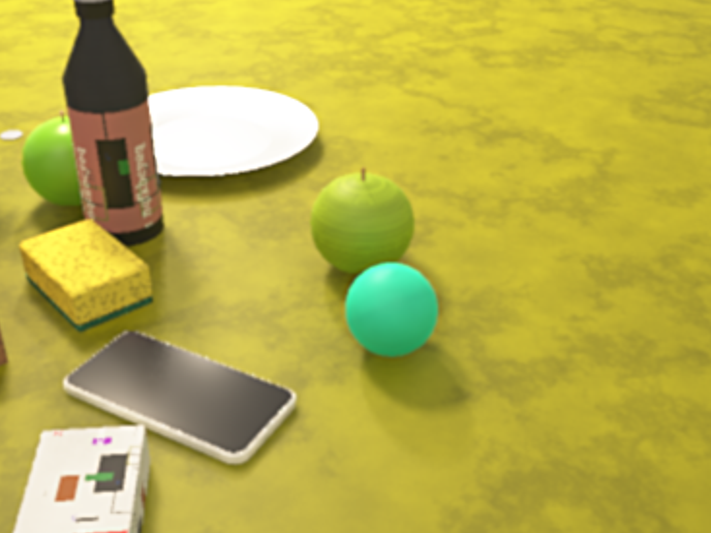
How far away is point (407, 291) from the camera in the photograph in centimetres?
56.8

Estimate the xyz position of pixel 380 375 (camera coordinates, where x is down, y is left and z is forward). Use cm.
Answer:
(7.4, -1.7, 58.5)

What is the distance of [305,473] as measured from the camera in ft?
1.662

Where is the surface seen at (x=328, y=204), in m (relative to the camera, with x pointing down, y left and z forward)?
(-0.047, 0.021, 0.657)

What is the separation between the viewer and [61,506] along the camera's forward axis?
444 mm

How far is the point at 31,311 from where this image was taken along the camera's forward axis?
0.642 metres

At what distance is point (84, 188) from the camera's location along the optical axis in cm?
70.4

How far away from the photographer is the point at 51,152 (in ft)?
2.407

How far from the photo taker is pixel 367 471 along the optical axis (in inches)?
20.04

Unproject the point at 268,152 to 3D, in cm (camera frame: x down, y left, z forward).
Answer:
(-11.6, 8.9, 87.0)

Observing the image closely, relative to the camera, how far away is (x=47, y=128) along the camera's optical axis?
29.38 inches

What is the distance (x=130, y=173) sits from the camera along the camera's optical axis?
0.691 metres
